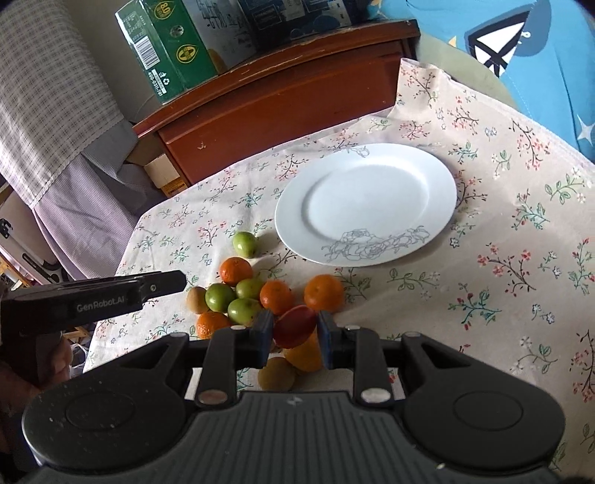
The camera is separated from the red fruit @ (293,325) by 13.5 cm.
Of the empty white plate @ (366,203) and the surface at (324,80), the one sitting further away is the surface at (324,80).
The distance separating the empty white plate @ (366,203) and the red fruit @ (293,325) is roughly 20.0 cm.
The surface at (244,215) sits 36.7 cm from the camera.
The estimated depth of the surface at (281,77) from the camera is 36.1 cm.
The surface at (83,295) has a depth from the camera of 12.6 cm.
